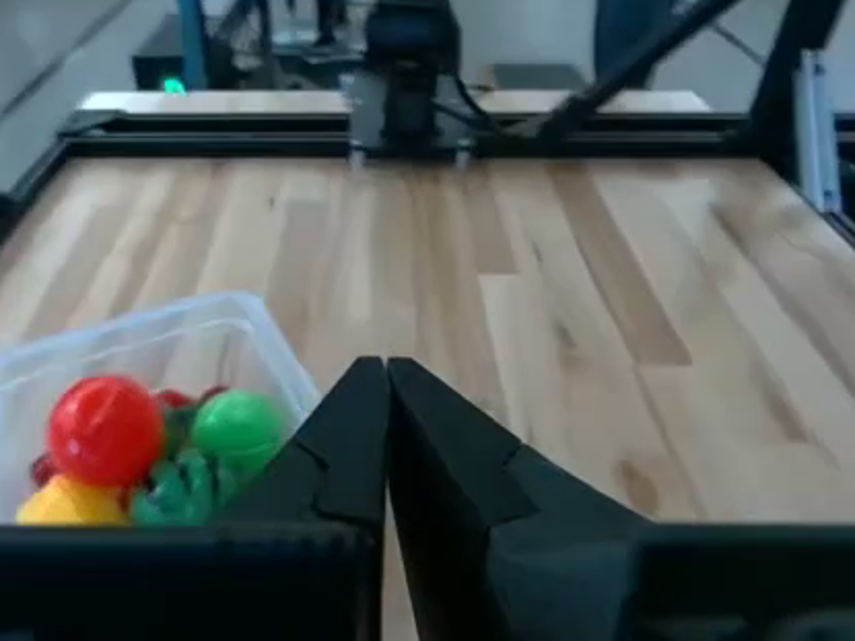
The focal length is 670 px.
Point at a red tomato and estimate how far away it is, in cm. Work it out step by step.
Position in the image: (108, 423)
Edges: (48, 431), (161, 431)
Size in the image = 161 - 48 = 113 px
Real size ≈ 5.2 cm
Depth = focal length × real size / size in the image = 670 × 5.2 / 113 = 30.8 cm
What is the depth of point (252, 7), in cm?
209.0
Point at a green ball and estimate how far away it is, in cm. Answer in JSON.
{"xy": [240, 423], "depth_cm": 34.3}
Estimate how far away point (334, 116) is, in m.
0.732
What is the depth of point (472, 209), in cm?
60.4
